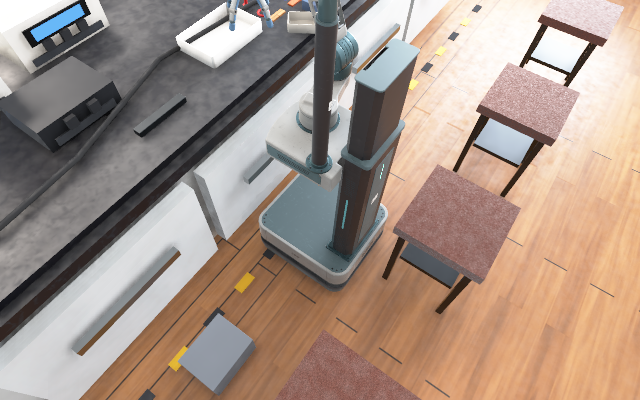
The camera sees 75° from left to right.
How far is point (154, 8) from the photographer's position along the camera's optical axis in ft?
6.021

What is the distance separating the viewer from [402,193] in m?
2.372

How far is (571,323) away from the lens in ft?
6.560

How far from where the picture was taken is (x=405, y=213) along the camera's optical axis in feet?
5.446

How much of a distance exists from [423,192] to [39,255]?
135.9cm

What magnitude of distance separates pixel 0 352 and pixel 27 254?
323 millimetres

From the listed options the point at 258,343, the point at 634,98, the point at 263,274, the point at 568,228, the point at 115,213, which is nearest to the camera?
the point at 115,213

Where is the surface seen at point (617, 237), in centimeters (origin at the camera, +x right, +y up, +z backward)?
(162.4, -20.5, -226.0)

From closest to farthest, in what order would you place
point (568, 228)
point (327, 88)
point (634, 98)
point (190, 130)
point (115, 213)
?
point (327, 88)
point (115, 213)
point (190, 130)
point (568, 228)
point (634, 98)

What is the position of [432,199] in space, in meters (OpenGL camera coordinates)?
(0.462, 0.002, -1.699)

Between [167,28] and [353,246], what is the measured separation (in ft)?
4.024

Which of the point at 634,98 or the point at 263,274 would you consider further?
the point at 634,98

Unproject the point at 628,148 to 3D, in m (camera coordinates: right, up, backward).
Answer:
(1.940, 0.324, -2.603)

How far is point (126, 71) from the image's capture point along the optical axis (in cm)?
161.6

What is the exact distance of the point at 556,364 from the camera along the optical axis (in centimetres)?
189.6

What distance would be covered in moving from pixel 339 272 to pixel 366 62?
1.188 meters

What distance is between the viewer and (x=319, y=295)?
80.18 inches

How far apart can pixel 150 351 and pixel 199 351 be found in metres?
0.292

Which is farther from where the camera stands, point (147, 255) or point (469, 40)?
point (469, 40)

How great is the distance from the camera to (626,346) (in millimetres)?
1949

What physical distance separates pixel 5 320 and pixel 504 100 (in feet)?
6.989

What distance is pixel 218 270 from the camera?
6.857ft

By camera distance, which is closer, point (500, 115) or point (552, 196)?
point (500, 115)
